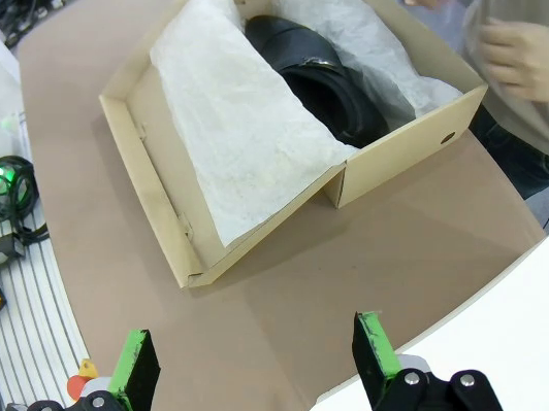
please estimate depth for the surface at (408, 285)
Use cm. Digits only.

40.6

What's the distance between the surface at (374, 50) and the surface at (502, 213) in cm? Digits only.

26.6

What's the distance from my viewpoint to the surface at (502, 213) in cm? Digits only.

42.8

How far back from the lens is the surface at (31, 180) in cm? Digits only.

66.7

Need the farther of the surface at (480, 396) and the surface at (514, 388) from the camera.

surface at (514, 388)

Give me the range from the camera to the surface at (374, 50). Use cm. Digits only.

42.9

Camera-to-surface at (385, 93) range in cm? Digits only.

43.6

